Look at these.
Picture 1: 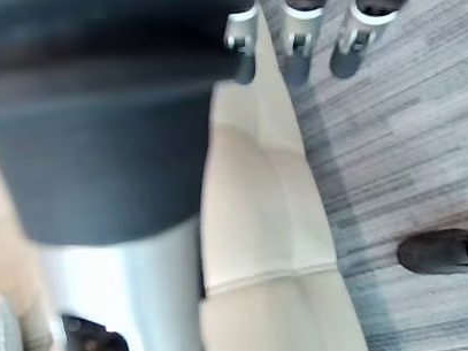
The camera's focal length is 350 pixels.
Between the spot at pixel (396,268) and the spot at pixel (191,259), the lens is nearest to the spot at pixel (191,259).
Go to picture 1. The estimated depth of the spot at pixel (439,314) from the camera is 53cm.
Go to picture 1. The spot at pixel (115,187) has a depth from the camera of 6cm.
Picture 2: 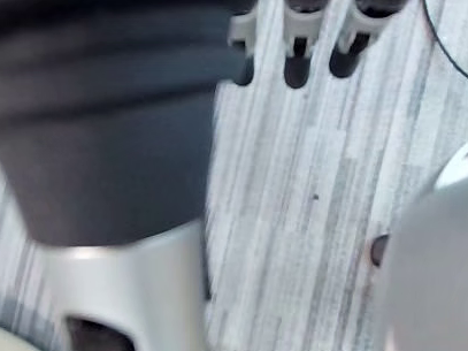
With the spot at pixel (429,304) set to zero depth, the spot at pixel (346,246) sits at 41cm.
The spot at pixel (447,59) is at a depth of 53cm.
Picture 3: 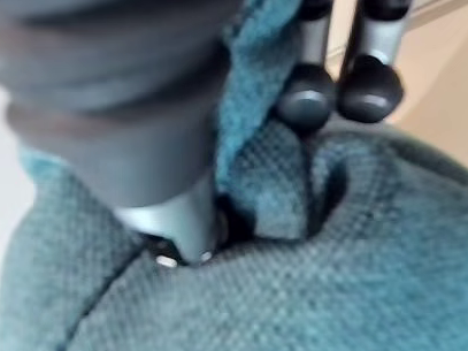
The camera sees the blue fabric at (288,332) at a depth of 7cm.
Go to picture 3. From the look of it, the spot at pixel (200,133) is 6cm from the camera.
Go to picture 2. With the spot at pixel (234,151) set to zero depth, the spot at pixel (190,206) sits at -61cm.
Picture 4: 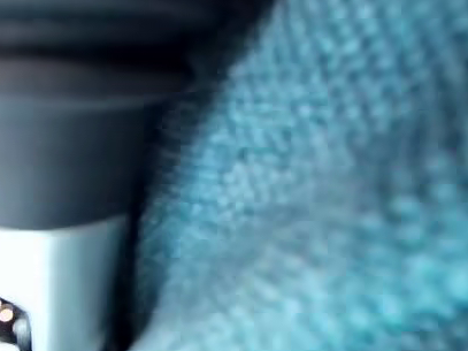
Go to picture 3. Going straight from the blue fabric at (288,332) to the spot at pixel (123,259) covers 4cm.
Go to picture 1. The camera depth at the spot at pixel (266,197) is 43cm.
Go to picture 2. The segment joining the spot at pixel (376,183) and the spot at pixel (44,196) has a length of 57cm.
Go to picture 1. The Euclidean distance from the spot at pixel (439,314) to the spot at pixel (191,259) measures 60cm.
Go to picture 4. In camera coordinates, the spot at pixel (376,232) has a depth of 9cm.
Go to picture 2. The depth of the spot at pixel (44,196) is 5cm.
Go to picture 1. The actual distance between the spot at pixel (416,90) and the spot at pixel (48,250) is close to 64cm.
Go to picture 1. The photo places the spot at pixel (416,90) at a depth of 58cm.
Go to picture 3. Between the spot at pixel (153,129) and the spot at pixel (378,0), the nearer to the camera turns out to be the spot at pixel (153,129).
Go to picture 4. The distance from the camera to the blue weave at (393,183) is 9cm.
